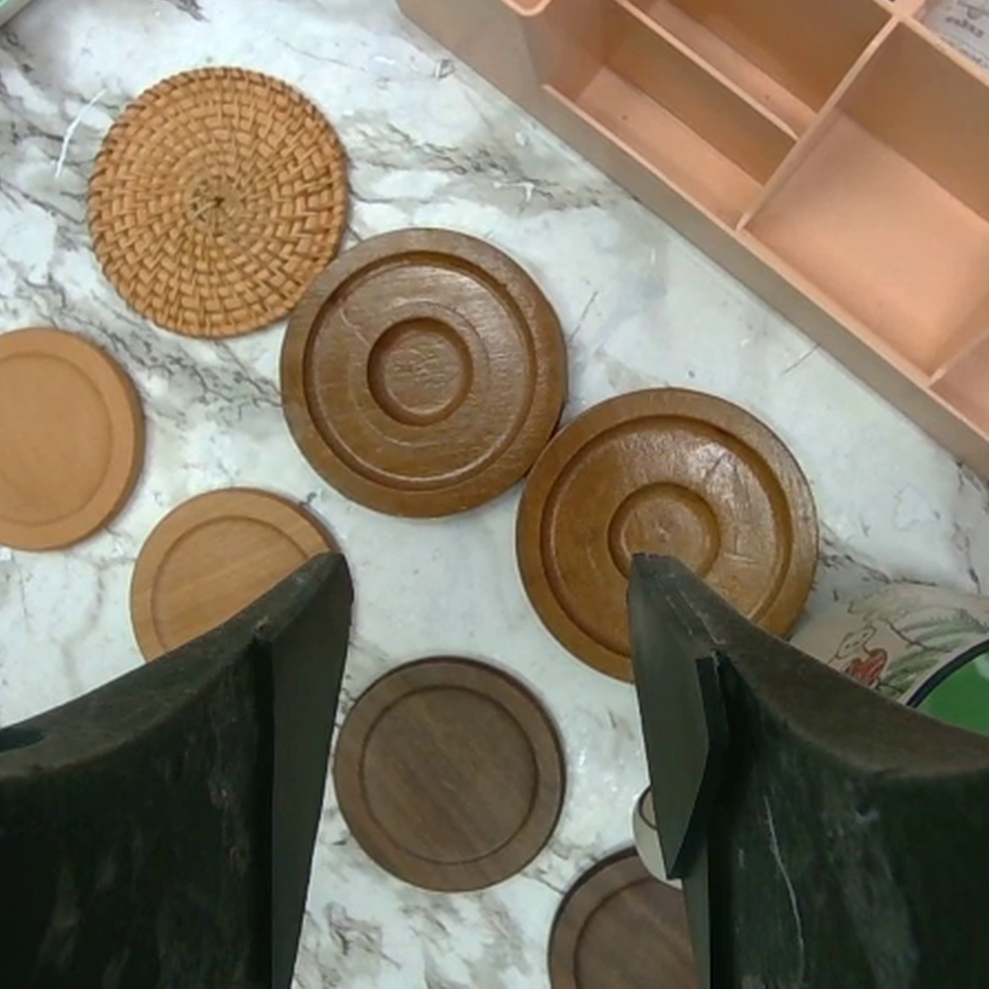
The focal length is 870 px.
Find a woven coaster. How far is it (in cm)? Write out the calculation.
Location: (217, 213)
Opposite edges: (217, 69), (217, 335)
Apparent size = 335 - 69 = 266 px
True size ~ 10.5 cm
Distance = focal length * true size / apparent size = 870 * 10.5 / 266 = 34.3 cm
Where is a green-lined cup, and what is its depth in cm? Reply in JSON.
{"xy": [945, 673], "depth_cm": 20.9}
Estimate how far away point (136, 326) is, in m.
0.351
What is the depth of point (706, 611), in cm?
11.1
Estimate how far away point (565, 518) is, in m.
0.323
